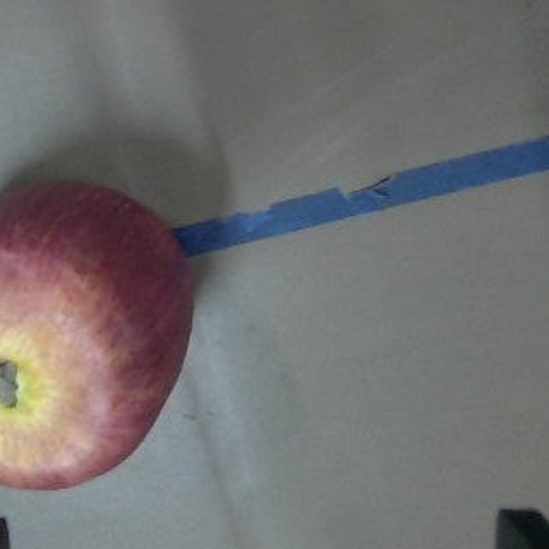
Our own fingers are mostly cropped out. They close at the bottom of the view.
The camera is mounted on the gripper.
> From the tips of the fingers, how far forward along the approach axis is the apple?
3.8 centimeters
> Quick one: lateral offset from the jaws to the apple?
left by 4.6 centimeters
